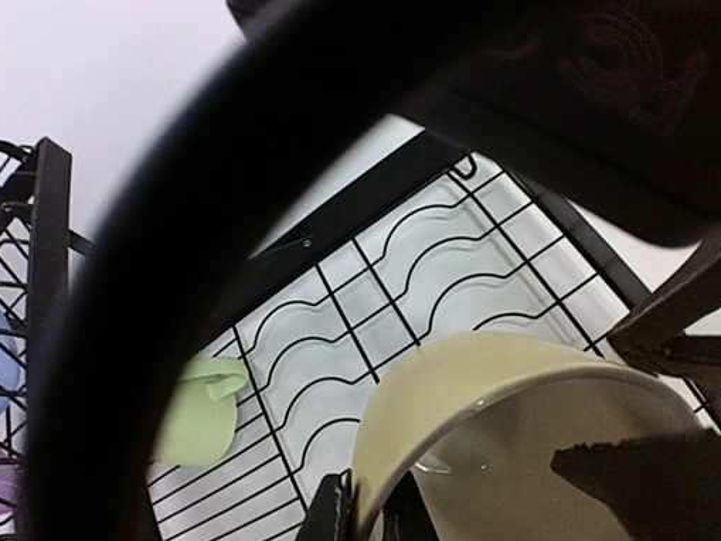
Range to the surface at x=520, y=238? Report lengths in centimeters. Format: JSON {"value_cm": 31.8}
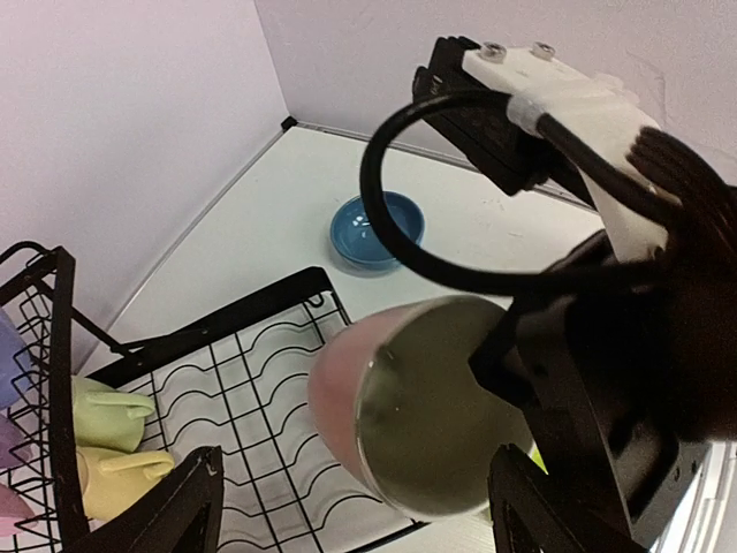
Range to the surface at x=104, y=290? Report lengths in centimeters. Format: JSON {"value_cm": 51.2}
